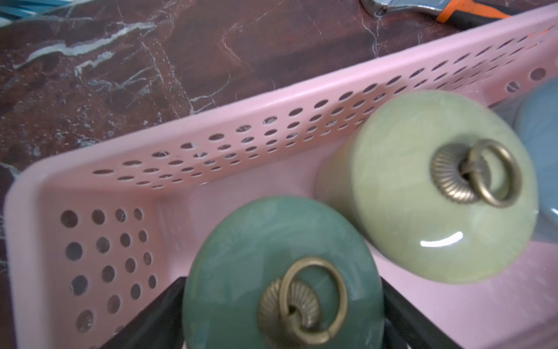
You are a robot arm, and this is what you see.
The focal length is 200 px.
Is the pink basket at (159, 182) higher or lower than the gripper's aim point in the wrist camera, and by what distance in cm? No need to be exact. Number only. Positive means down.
-2
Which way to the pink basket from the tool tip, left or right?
left
